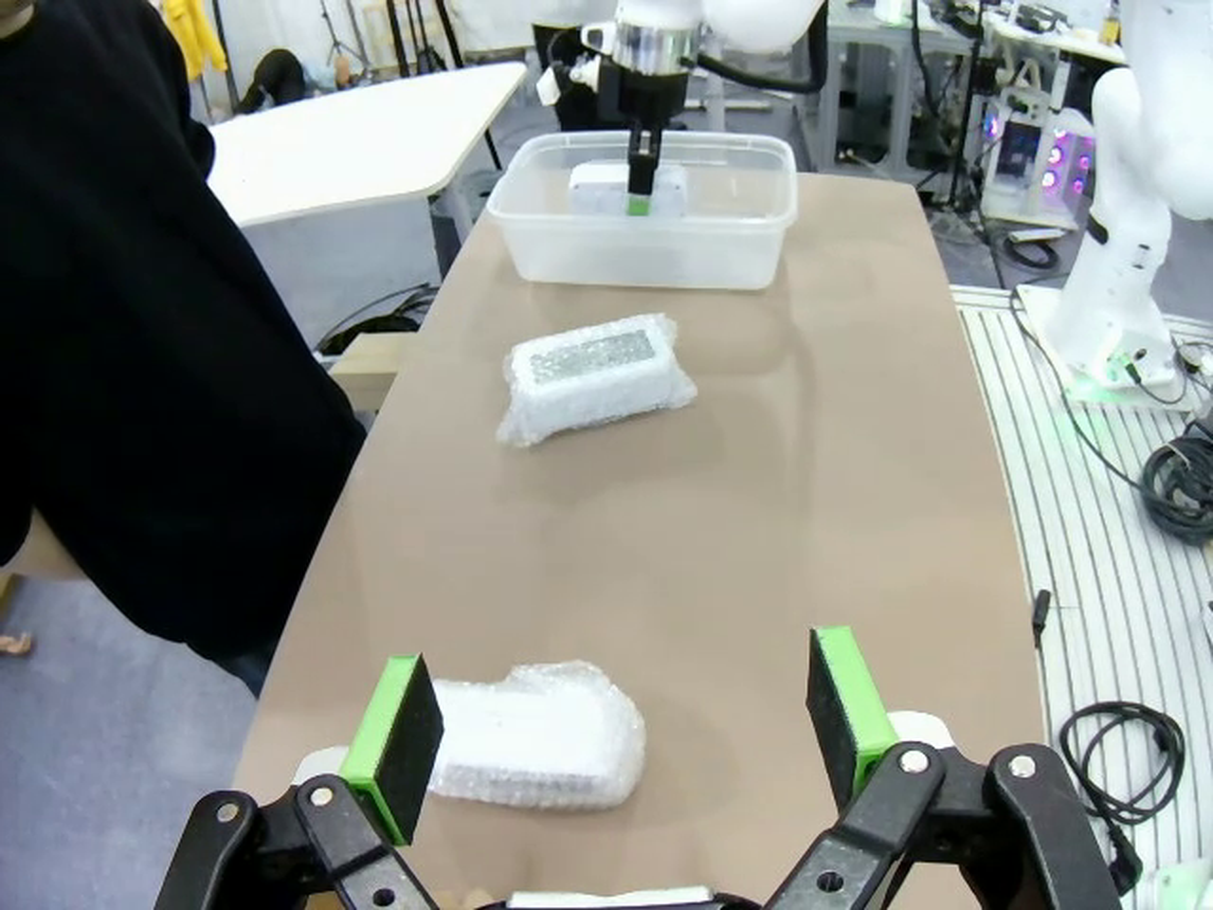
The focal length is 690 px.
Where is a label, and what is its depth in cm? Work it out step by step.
Pixel: (592, 355)
Opposite edges: (531, 371), (649, 343)
Span in pixels = √((649 − 531)² + (371 − 343)²) = 121 px
True span ≈ 10.8 cm
Depth = focal length × true span / span in pixels = 690 × 10.8 / 121 = 61.6 cm
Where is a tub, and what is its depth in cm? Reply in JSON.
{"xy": [751, 256], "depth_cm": 68.0}
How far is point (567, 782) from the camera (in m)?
0.363
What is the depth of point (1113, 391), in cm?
74.9
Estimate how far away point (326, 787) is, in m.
0.093
